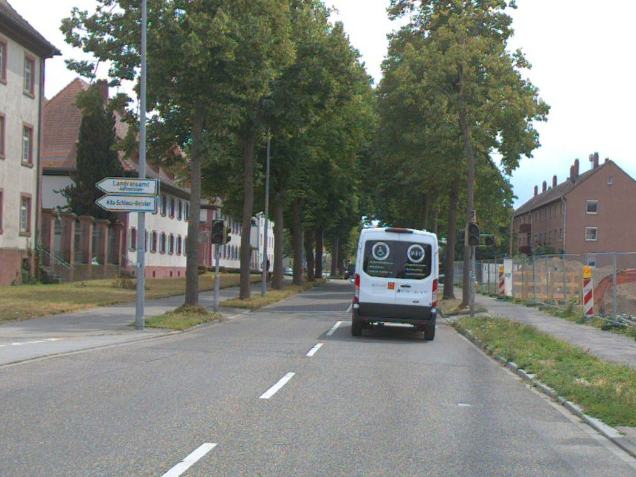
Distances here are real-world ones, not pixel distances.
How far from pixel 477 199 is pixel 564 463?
120 ft

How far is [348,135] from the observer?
62.7m

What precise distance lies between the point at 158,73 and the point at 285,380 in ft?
51.1

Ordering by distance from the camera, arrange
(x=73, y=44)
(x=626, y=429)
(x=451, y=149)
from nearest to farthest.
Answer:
1. (x=626, y=429)
2. (x=73, y=44)
3. (x=451, y=149)

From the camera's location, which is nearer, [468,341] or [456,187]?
[468,341]

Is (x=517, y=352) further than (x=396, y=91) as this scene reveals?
No

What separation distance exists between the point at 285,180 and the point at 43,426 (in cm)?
4280

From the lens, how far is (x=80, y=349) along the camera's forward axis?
17421 millimetres

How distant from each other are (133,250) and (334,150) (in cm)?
1763

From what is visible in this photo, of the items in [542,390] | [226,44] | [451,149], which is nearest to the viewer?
[542,390]

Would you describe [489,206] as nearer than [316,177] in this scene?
Yes

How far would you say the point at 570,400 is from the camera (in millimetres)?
11847

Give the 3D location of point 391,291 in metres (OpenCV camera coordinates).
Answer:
(1.66, 1.13, 22.05)

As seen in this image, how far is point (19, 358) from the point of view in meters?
15.5

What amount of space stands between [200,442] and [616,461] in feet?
11.8

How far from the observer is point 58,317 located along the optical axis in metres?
27.6

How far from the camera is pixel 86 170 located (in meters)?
66.1

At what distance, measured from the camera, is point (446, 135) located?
3645 centimetres

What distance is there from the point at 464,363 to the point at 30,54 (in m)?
38.4

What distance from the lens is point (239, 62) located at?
26539 millimetres

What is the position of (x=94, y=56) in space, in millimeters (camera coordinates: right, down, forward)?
(-6328, -4930, 29056)

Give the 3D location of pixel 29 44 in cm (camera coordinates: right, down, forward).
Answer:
(-1390, -899, 4979)

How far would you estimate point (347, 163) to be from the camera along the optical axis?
63682mm
